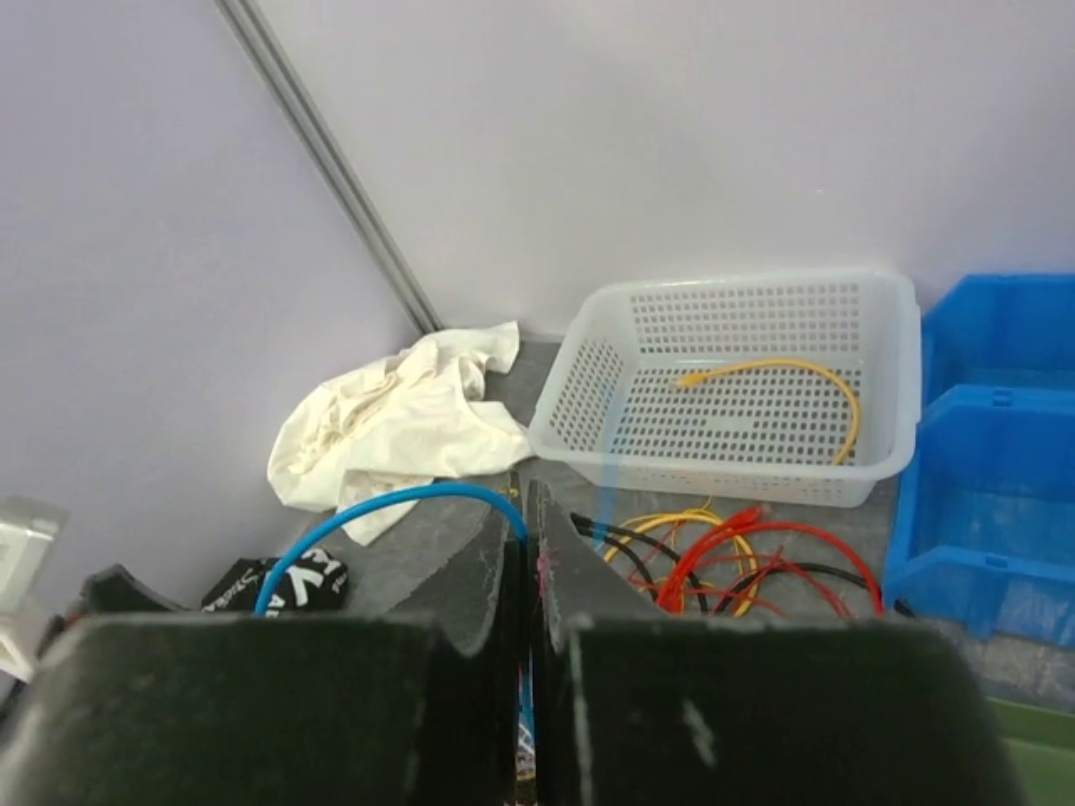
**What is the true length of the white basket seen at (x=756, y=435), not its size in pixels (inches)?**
I'd guess 13.9in.

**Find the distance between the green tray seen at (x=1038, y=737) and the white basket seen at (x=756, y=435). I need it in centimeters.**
They're about 33.5cm apart.

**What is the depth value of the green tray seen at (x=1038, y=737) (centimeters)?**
About 43.4cm.

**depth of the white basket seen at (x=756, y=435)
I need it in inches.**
The camera is 27.2in from the white basket seen at (x=756, y=435).

